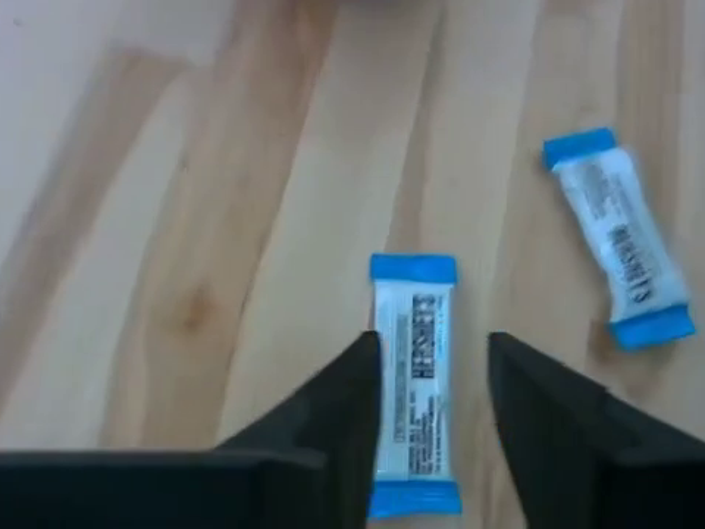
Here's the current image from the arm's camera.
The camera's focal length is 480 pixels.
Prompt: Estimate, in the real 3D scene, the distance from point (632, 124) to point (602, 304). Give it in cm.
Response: It comes to 8.7 cm.

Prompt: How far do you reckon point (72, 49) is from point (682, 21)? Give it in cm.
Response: The distance is about 27.8 cm.

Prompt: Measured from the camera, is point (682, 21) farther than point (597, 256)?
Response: yes

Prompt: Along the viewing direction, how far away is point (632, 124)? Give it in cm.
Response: 20.8 cm or so.

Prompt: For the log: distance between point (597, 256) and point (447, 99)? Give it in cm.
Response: It comes to 9.1 cm.

